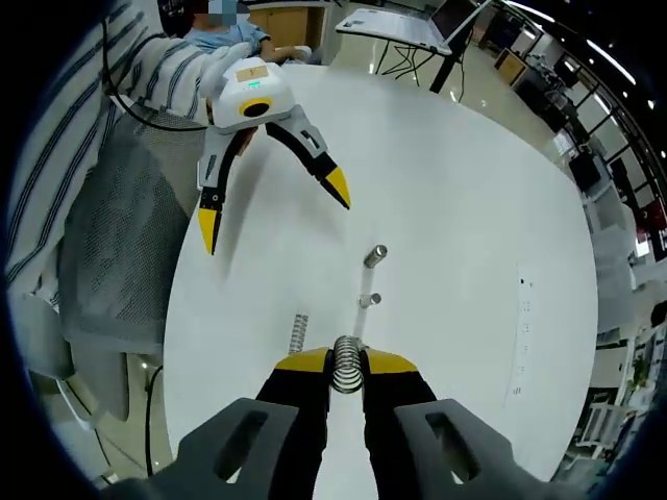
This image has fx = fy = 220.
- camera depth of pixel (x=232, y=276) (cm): 25.9
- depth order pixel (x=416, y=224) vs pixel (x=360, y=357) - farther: pixel (x=416, y=224)
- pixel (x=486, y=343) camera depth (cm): 28.0
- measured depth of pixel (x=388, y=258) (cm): 29.4
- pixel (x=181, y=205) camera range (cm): 28.7
